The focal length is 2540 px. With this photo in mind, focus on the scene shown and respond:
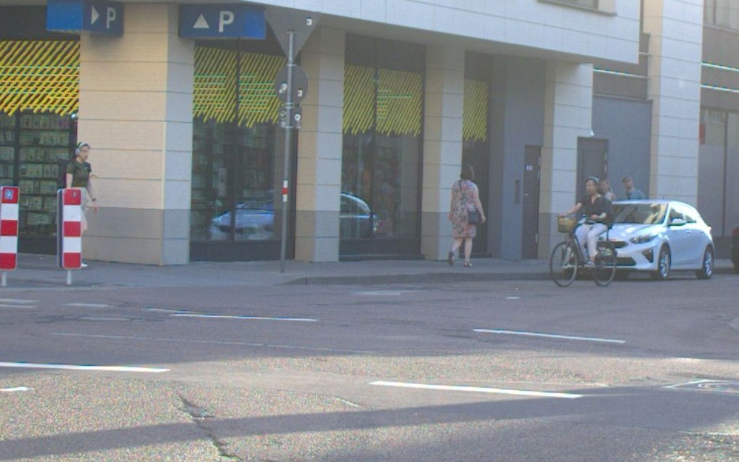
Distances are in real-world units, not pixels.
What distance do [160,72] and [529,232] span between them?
1307 cm

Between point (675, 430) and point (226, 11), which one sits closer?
point (675, 430)

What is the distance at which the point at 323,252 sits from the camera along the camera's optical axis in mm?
41355

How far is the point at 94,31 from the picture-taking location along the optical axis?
36.2 metres

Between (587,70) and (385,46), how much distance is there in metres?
7.83

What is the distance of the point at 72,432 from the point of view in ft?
46.4

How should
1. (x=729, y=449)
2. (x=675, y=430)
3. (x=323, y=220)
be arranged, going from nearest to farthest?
(x=729, y=449), (x=675, y=430), (x=323, y=220)

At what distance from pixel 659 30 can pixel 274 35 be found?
50.0ft

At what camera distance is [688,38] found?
55.3 m

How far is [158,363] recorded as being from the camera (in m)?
18.6

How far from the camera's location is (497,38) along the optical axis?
44.2 metres

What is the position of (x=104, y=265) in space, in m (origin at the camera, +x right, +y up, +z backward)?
(-3.33, -0.43, -31.78)

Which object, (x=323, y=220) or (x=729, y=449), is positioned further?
(x=323, y=220)

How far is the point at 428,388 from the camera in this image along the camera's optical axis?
17320 millimetres

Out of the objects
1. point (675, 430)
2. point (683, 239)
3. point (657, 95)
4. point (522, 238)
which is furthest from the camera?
point (657, 95)

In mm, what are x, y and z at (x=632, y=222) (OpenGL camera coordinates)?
(4123, 133, -40047)

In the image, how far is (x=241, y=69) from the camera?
3886 cm

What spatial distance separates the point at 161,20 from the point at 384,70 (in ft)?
23.6

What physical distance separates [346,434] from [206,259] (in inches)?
917

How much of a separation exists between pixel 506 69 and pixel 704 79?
9.70m

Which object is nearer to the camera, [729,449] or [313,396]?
[729,449]

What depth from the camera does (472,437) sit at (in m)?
14.4

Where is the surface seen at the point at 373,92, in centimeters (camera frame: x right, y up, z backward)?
(6, 233, -4301)
